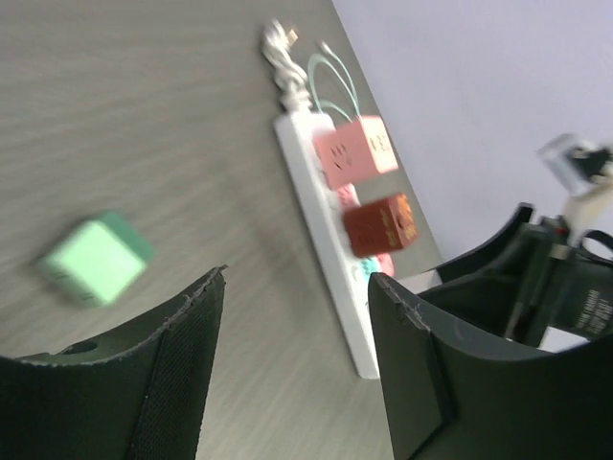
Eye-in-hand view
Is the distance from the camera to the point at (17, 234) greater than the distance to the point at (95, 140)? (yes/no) no
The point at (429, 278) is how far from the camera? ~0.330 m
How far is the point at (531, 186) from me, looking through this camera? ~0.650 m
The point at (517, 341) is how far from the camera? ~0.264 m
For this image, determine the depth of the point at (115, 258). ~0.215 m
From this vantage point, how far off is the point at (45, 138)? ~0.226 m
